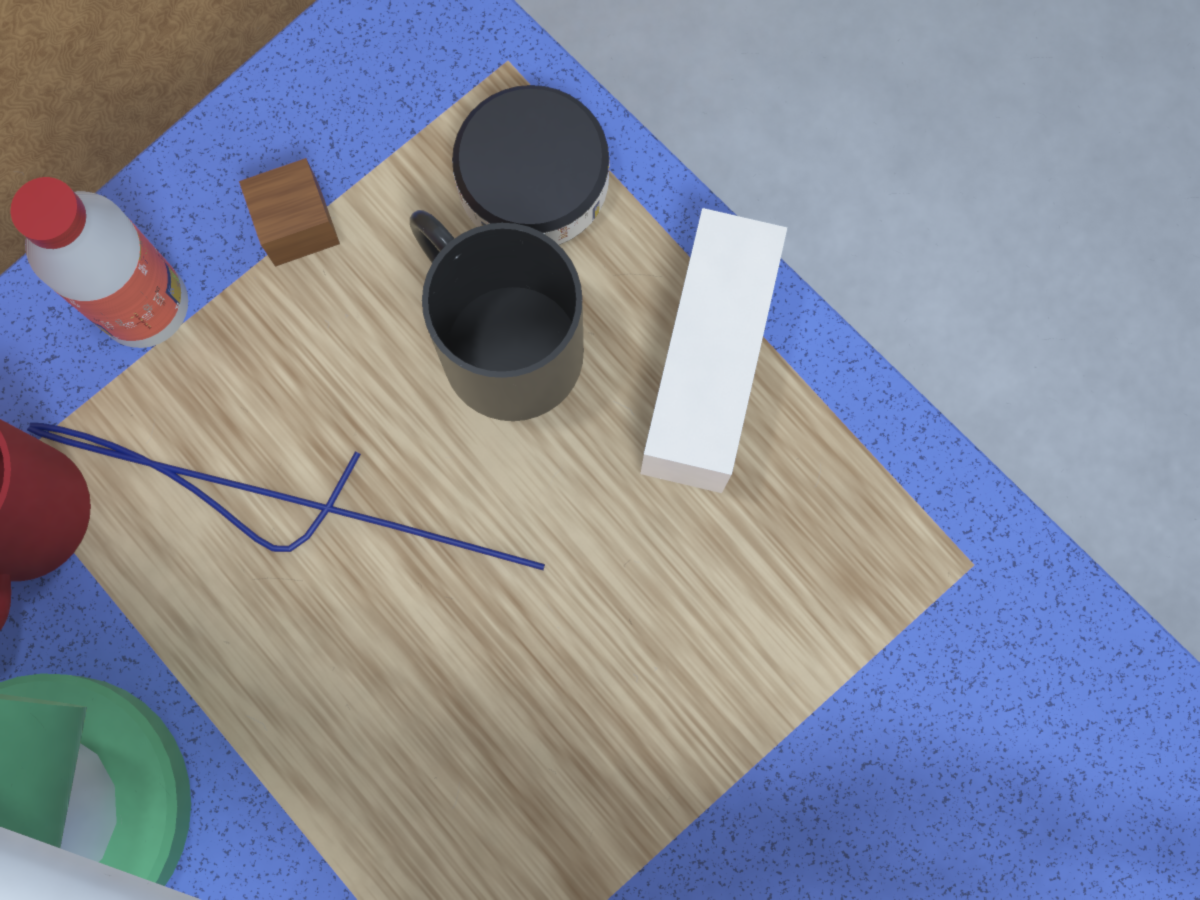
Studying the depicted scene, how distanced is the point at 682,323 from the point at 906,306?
2.543ft

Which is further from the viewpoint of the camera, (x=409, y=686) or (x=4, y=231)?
(x=4, y=231)

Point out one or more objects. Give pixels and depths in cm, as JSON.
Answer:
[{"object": "block", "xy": [713, 351], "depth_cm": 77.2}, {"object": "mug", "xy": [502, 316], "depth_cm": 83.1}]

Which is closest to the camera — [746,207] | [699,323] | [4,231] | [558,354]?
[558,354]

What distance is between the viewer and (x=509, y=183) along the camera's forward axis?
813 mm

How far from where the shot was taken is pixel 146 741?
758mm

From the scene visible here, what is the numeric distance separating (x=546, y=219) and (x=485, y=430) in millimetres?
118

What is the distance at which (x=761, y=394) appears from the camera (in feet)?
2.717

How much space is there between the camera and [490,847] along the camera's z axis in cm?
78.3

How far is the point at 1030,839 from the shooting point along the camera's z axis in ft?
2.577

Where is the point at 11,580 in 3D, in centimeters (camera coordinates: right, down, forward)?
(-31.1, 6.9, 80.2)

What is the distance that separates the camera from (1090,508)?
1464 mm

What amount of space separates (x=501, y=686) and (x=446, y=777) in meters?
0.055

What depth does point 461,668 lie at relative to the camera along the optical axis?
2.624 feet

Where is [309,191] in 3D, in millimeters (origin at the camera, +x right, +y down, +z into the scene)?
(-155, -138, 809)

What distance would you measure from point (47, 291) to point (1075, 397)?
1.006 metres

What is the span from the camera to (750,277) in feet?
2.556

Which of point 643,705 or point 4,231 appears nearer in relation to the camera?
point 643,705
